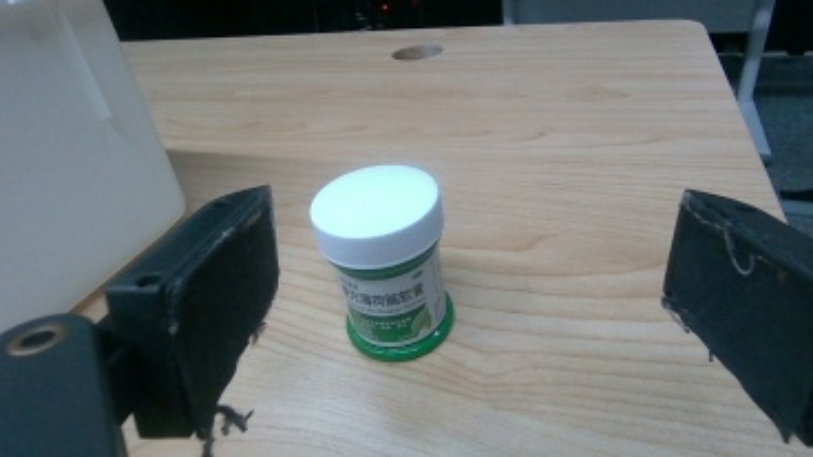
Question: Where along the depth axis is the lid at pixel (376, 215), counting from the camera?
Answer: 0.142 m

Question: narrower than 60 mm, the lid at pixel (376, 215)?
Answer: Yes

